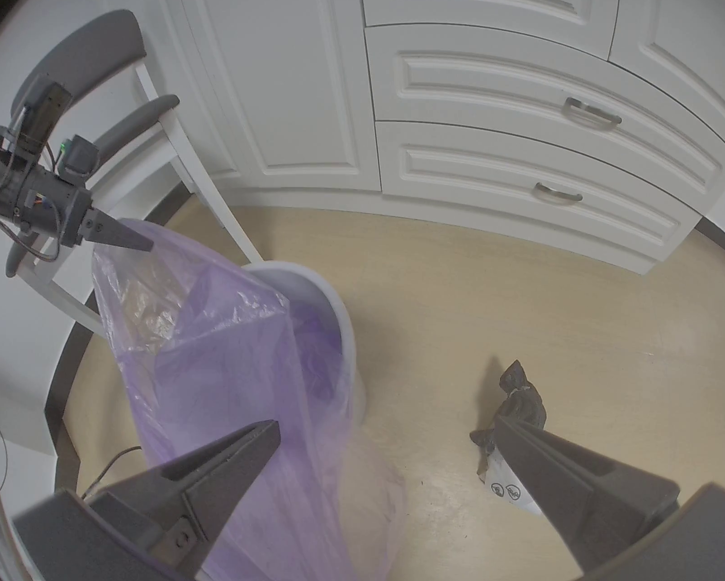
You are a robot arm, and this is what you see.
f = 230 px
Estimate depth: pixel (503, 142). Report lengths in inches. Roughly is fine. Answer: It's 14 in away.
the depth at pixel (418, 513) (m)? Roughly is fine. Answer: About 0.26 m from the camera.
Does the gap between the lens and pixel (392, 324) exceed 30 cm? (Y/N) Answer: Y
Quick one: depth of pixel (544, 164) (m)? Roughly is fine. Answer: Its depth is about 0.35 m.
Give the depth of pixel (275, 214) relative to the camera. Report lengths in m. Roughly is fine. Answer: Looks like 0.73 m.
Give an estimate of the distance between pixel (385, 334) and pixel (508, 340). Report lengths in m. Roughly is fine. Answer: They're about 0.24 m apart.
